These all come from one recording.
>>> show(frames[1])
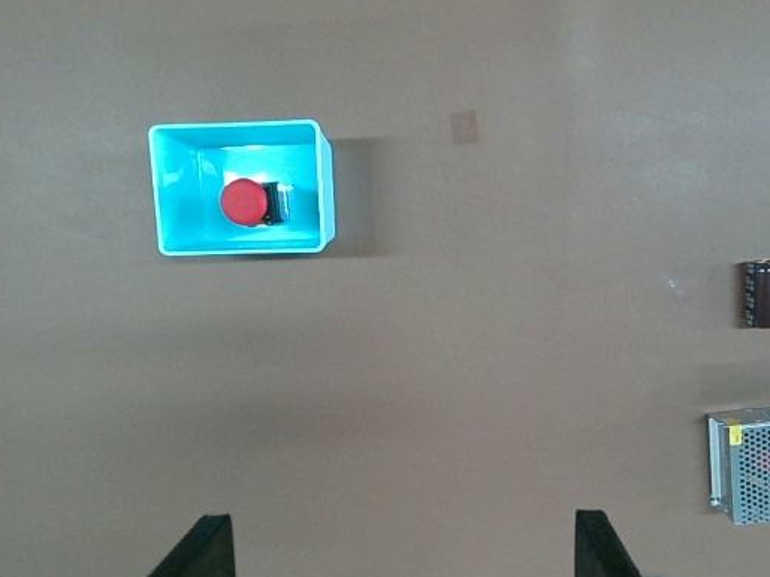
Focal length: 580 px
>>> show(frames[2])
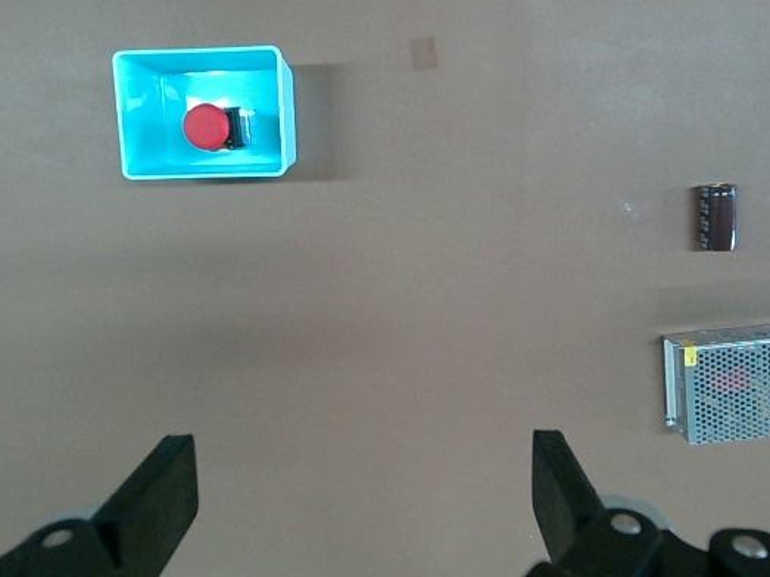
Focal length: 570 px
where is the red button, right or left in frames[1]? Left
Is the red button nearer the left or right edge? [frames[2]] Left
